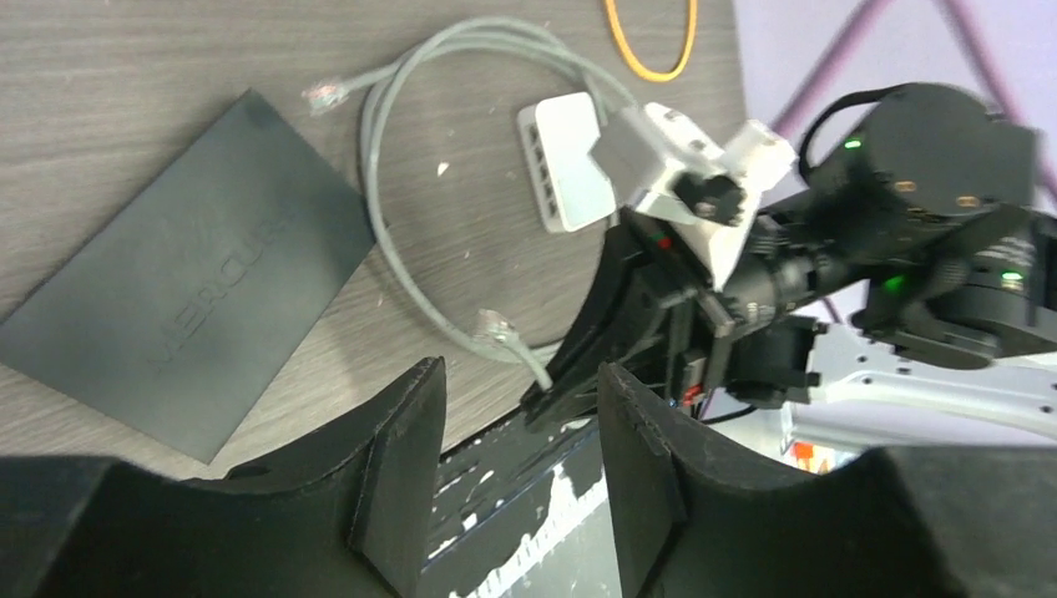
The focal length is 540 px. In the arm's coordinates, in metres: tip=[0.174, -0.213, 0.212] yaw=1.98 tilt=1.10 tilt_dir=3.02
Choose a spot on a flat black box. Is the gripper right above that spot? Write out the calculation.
Flat black box: pixel (186, 310)
Going straight down, the gripper lands at: (277, 339)
Offset right in the image ~ -0.041 m
Offset up in the image ~ 0.014 m
Image right, in the arm's axes = (cos(yaw), sin(yaw)) = (cos(1.98), sin(1.98)) = (-0.398, 0.917)
Image up, in the arm's axes = (-sin(yaw), cos(yaw)) = (-0.917, -0.398)
Move = offset right * image right + offset up * image up = -0.041 * (-0.398, 0.917) + 0.014 * (-0.917, -0.398) = (0.003, -0.043) m
Goal = tip + move = (0.174, -0.213) + (0.003, -0.043) = (0.177, -0.256) m
Distance to move = sqrt(0.003**2 + (-0.043)**2) = 0.043 m
Lined up (within 0.02 m)? 0.043 >= 0.02, so no
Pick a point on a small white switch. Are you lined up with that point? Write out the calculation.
Small white switch: pixel (566, 162)
Going straight down, the gripper lands at: (277, 339)
Offset right in the image ~ 0.223 m
Offset up in the image ~ 0.132 m
Image right, in the arm's axes = (cos(yaw), sin(yaw)) = (cos(1.98), sin(1.98)) = (-0.398, 0.917)
Image up, in the arm's axes = (-sin(yaw), cos(yaw)) = (-0.917, -0.398)
Move = offset right * image right + offset up * image up = 0.223 * (-0.398, 0.917) + 0.132 * (-0.917, -0.398) = (-0.210, 0.152) m
Goal = tip + move = (0.174, -0.213) + (-0.210, 0.152) = (-0.036, -0.061) m
Distance to move = sqrt((-0.210)**2 + 0.152**2) = 0.259 m
Lined up (within 0.02 m)? 0.259 >= 0.02, so no
